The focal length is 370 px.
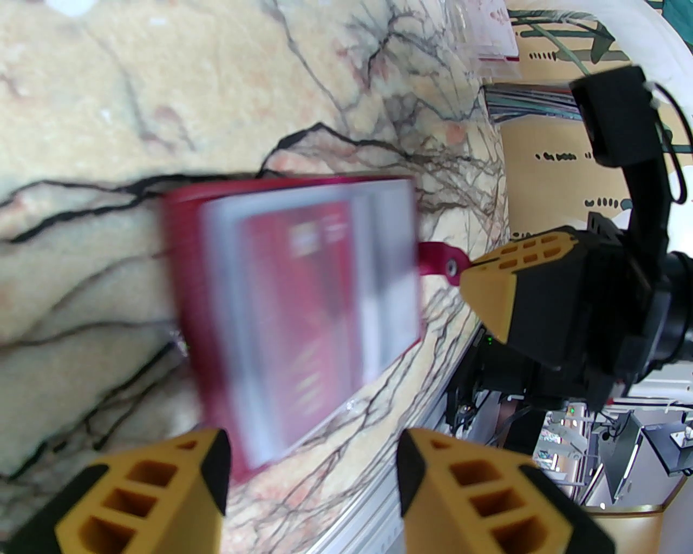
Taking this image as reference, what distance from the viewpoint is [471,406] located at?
0.342 meters

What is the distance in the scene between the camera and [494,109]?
0.427m

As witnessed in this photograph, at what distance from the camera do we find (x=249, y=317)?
10.9cm

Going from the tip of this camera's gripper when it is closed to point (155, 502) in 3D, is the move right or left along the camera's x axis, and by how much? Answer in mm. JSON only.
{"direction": "left", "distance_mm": 26}

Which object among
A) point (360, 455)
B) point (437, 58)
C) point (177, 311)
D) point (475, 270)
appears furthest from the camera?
point (437, 58)

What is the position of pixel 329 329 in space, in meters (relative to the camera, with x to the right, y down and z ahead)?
(0.006, 0.025, 0.140)

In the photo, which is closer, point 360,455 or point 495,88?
point 360,455

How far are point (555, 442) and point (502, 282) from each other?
1.300 meters

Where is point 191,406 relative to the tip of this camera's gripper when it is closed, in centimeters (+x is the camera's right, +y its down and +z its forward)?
(-3.3, -0.2, 1.0)

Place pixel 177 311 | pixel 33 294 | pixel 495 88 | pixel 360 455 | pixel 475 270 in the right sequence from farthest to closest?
pixel 495 88 → pixel 360 455 → pixel 475 270 → pixel 177 311 → pixel 33 294

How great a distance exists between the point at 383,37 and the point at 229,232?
17.2 cm

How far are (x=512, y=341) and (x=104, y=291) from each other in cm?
16.5

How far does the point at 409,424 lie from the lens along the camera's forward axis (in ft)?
0.795

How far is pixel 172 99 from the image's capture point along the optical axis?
9.1cm

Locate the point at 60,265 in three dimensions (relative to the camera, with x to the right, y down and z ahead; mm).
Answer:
(-61, 0, 70)

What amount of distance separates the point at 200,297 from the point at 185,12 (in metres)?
0.091

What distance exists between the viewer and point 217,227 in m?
0.099

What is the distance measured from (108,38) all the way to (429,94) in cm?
23.4

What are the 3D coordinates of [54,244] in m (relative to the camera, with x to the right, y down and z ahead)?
(-0.062, -0.005, 0.069)

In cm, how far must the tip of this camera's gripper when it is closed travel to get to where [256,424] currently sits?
2.8

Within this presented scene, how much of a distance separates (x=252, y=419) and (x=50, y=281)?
7.8cm

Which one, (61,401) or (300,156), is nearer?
(61,401)

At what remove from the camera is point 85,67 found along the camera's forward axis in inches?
2.67

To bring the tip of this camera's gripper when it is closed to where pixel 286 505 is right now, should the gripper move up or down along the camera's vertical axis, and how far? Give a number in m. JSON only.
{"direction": "down", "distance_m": 0.065}

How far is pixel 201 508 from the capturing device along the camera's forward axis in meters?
0.064

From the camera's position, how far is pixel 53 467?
0.064m

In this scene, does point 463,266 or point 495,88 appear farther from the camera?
point 495,88
